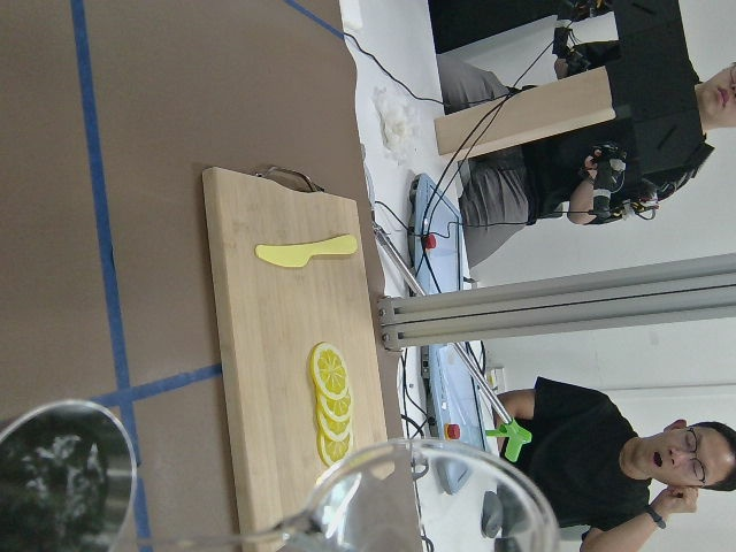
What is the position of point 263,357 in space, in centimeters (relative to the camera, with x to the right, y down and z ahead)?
(-9.4, 7.4, 47.3)

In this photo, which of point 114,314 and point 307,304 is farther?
point 307,304

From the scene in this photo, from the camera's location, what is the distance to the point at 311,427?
1.687 feet

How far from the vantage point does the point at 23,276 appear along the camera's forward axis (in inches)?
12.69

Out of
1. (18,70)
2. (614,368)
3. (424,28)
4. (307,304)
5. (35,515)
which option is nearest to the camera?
(35,515)

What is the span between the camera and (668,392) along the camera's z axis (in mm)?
2252

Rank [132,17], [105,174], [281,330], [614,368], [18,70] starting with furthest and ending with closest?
[614,368] > [281,330] > [132,17] > [105,174] > [18,70]

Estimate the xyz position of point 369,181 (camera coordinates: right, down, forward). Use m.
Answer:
(0.001, -0.168, 0.958)

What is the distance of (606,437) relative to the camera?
1586mm

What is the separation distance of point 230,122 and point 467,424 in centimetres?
84.1

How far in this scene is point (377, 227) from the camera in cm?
92.1

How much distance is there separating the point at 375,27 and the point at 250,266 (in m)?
0.806

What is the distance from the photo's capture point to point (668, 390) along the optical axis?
225.3cm

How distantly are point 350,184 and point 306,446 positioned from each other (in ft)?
1.104

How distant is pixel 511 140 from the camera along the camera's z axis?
1274 millimetres

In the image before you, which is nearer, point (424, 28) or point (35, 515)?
point (35, 515)

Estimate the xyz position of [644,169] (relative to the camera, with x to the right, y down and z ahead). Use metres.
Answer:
(0.568, -0.216, 1.098)

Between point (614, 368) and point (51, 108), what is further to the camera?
point (614, 368)

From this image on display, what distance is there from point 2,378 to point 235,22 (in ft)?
1.304

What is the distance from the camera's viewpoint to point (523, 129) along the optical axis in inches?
48.04

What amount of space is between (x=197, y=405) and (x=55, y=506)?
0.279 m

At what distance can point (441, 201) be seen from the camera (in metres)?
1.187

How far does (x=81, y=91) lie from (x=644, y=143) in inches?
41.94
